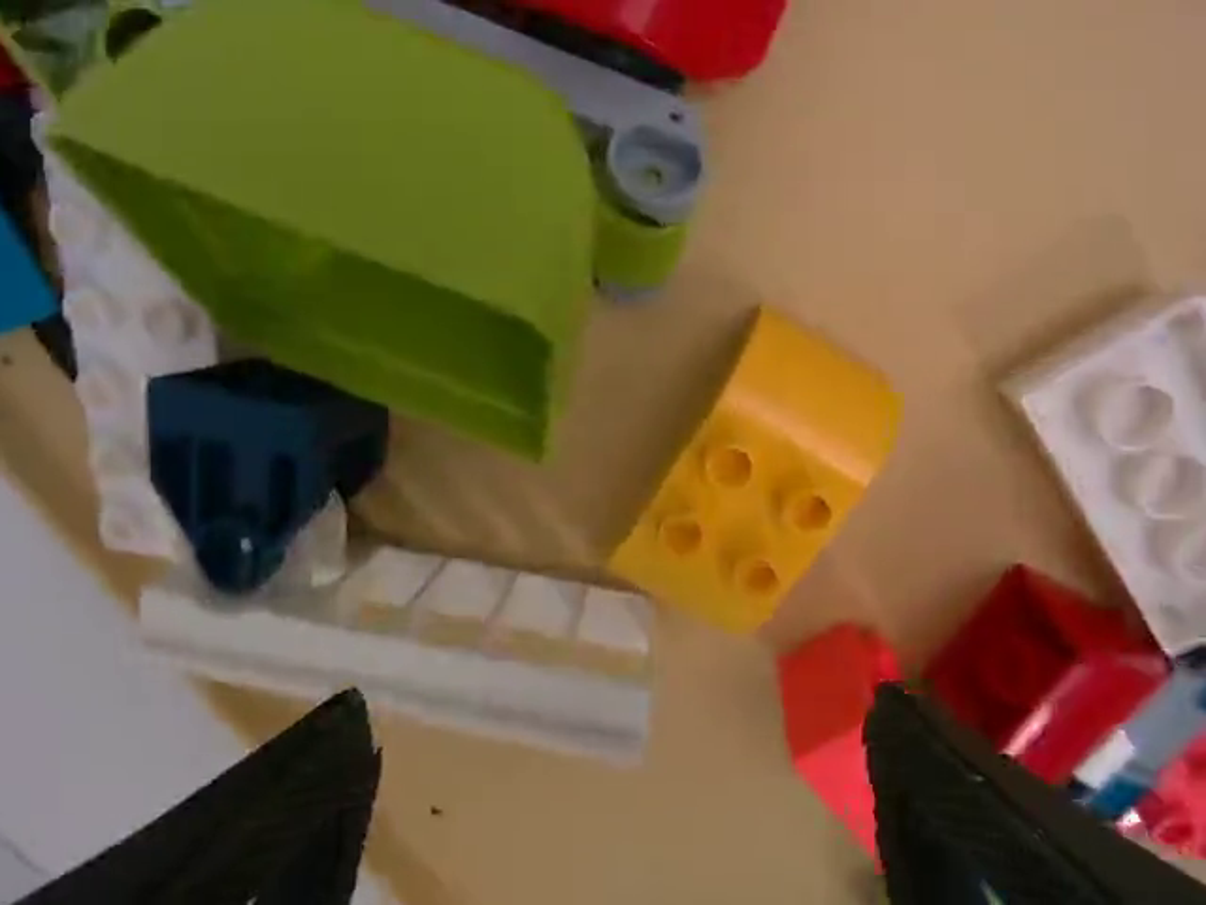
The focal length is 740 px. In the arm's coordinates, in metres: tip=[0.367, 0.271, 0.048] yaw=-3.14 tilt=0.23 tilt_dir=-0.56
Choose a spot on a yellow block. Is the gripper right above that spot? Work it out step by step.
Yellow block: pixel (762, 472)
Going straight down, the gripper lands at: (671, 558)
Offset right in the image ≈ 0.016 m
Offset up in the image ≈ 0.018 m
Image right, in the arm's axes = (cos(yaw), sin(yaw)) = (cos(-3.14), sin(-3.14)) = (-1.000, -0.002)
Image up, in the arm's axes = (-sin(yaw), cos(yaw)) = (0.002, -1.000)
Move = offset right × image right + offset up × image up = 0.016 × (-1.000, -0.002) + 0.018 × (0.002, -1.000) = (-0.016, -0.018) m
Target = tip + move = (0.367, 0.271) + (-0.016, -0.018) = (0.351, 0.253) m
Distance to move = √((-0.016)² + (-0.018)²) = 0.024 m
Lined up (within 0.02 m)? 0.024 ≥ 0.02, so no
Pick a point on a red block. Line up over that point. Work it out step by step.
Red block: pixel (830, 709)
Going straight down, the gripper lands at: (671, 558)
Offset right in the image ≈ 0.033 m
Offset up in the image ≈ -0.032 m
Image right, in the arm's axes = (cos(yaw), sin(yaw)) = (cos(-3.14), sin(-3.14)) = (-1.000, -0.002)
Image up, in the arm's axes = (-sin(yaw), cos(yaw)) = (0.002, -1.000)
Move = offset right × image right + offset up × image up = 0.033 × (-1.000, -0.002) + (-0.032) × (0.002, -1.000) = (-0.033, 0.032) m
Target = tip + move = (0.367, 0.271) + (-0.033, 0.032) = (0.334, 0.303) m
Distance to move = √((-0.033)² + 0.032²) = 0.046 m
Already lined up (within 0.02 m)? 0.046 ≥ 0.02, so no
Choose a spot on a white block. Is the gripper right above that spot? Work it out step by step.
White block: pixel (407, 651)
Going straight down, the gripper lands at: (671, 558)
Offset right in the image ≈ -0.044 m
Offset up in the image ≈ -0.012 m
Image right, in the arm's axes = (cos(yaw), sin(yaw)) = (cos(-3.14), sin(-3.14)) = (-1.000, -0.002)
Image up, in the arm's axes = (-sin(yaw), cos(yaw)) = (0.002, -1.000)
Move = offset right × image right + offset up × image up = -0.044 × (-1.000, -0.002) + (-0.012) × (0.002, -1.000) = (0.044, 0.012) m
Target = tip + move = (0.367, 0.271) + (0.044, 0.012) = (0.411, 0.283) m
Distance to move = √(0.044² + 0.012²) = 0.046 m
Lined up (within 0.02 m)? 0.046 ≥ 0.02, so no
